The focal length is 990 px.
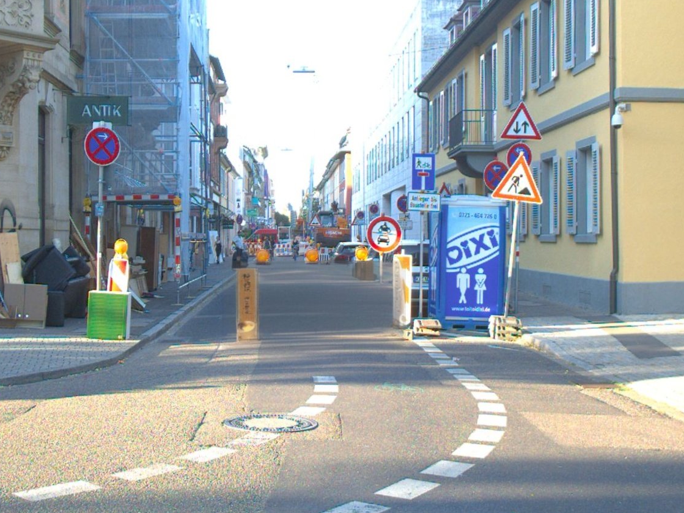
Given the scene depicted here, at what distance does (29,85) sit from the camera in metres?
16.1

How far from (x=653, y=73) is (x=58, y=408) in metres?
14.2

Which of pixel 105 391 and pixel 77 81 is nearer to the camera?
pixel 105 391

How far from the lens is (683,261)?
64.1ft

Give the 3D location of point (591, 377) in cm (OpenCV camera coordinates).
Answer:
(297, 137, 1211)

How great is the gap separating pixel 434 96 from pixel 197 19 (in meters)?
18.2

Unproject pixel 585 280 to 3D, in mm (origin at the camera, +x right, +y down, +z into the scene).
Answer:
(5216, 502, 21761)

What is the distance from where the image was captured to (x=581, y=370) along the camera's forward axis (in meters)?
12.8

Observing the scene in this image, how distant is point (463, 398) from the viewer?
9991mm

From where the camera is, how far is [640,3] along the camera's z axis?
63.1ft

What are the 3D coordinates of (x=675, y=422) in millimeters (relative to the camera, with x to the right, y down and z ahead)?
(2968, 1410, 9121)

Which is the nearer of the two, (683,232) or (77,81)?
(683,232)

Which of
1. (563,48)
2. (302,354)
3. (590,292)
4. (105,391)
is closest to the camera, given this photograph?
(105,391)

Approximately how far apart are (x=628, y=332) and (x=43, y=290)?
9636 millimetres

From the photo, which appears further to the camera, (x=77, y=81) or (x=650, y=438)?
(x=77, y=81)

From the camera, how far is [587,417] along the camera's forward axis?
911 centimetres

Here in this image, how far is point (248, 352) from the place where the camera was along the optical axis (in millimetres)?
13793

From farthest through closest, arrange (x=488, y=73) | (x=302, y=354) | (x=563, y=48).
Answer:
(x=488, y=73) → (x=563, y=48) → (x=302, y=354)

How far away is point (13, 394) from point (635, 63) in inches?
543

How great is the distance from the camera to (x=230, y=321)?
63.8 ft

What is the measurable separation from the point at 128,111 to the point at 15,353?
348 inches

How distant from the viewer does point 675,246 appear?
63.9 ft

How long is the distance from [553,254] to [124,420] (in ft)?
57.9
